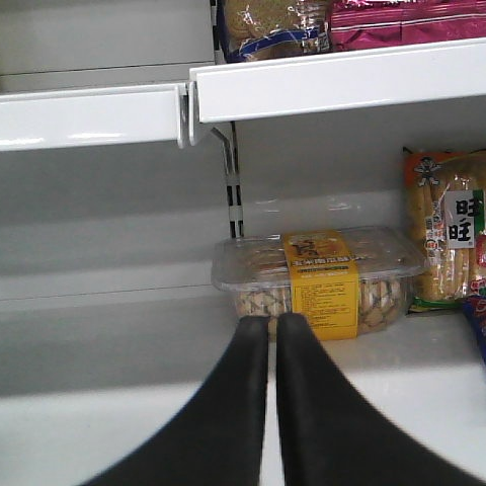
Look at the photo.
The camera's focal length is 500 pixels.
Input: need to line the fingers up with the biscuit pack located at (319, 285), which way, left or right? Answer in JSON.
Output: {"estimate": "right"}
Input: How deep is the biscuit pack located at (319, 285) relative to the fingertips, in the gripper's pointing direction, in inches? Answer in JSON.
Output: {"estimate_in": 15}
